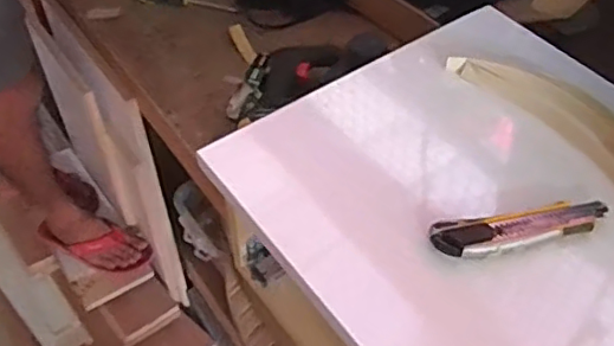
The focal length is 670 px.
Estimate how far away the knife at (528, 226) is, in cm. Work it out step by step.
Edge pixels: (429, 239), (608, 211)
Actual size across the line of sight ≈ 15.2 cm
Apparent size = √((608 - 429)² + (239 - 211)²) = 181 px
Distance from the camera = focal length · actual size / apparent size = 670 · 15.2 / 181 = 56.3 cm
